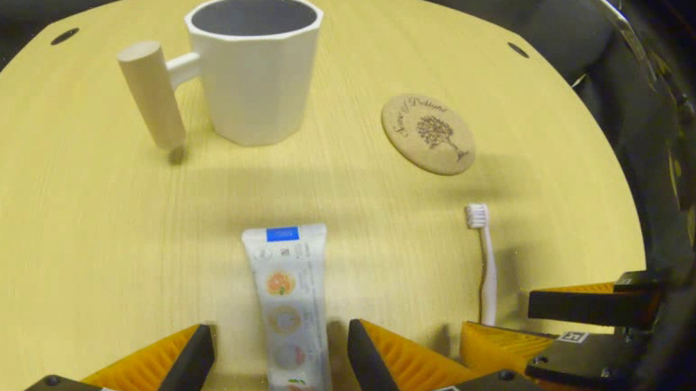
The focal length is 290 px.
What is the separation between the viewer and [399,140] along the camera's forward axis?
0.234 metres

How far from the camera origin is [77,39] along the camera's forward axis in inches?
9.22

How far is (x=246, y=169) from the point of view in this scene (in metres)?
0.190

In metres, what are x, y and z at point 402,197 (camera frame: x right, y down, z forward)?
(0.041, 0.002, 0.212)

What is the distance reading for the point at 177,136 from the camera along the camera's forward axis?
0.492ft

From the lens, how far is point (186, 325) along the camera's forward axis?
0.429ft

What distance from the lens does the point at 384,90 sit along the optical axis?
27.1cm

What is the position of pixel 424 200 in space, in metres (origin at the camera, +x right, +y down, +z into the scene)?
(0.059, 0.004, 0.216)

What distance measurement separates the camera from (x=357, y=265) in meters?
0.178

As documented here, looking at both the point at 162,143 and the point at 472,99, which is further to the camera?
the point at 472,99

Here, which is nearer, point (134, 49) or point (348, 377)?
point (134, 49)

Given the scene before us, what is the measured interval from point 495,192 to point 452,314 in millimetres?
130

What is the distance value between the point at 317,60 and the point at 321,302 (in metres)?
0.262

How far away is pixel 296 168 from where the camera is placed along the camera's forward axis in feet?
0.660

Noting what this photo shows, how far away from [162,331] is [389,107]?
0.266 meters

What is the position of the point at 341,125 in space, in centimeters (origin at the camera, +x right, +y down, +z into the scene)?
(-0.3, -6.6, 23.2)

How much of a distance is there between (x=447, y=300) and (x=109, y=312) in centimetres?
22.6

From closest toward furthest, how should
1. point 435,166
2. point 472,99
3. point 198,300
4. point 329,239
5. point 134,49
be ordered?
point 134,49
point 198,300
point 329,239
point 435,166
point 472,99

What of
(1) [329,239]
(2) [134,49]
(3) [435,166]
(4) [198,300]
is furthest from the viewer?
(3) [435,166]

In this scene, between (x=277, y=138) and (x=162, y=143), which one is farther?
(x=277, y=138)

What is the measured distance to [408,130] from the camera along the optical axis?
0.243 meters

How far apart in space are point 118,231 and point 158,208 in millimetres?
35

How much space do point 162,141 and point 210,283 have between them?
0.104 m
